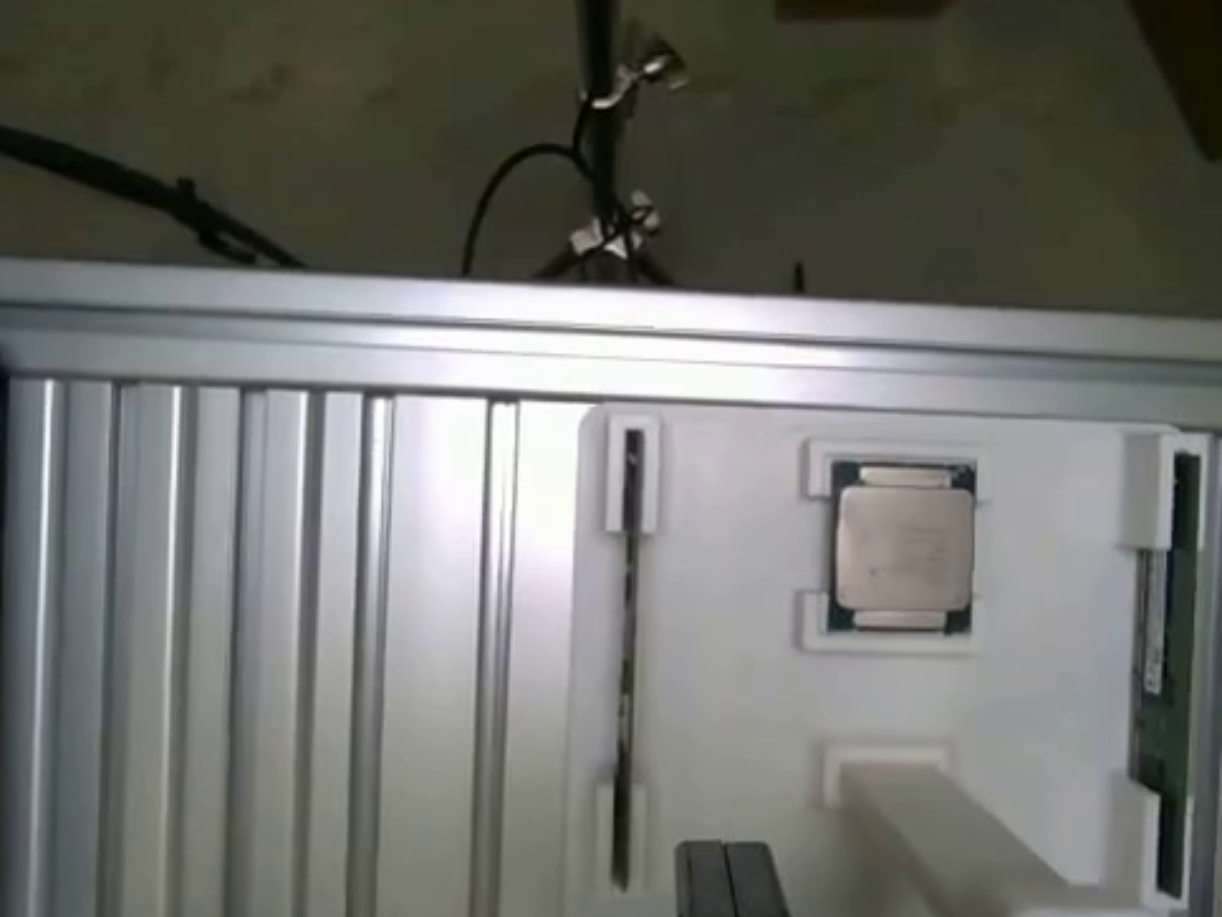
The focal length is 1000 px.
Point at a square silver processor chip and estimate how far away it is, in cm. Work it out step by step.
Location: (902, 534)
Endpoints: (901, 627), (907, 468)
Apparent size = sqrt((907 - 901)^2 + (627 - 468)^2) = 159 px
True size ≈ 4.8 cm
Depth = focal length * true size / apparent size = 1000 * 4.8 / 159 = 30.2 cm
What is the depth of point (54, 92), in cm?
112.8
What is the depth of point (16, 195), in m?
1.115
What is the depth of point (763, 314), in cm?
31.9
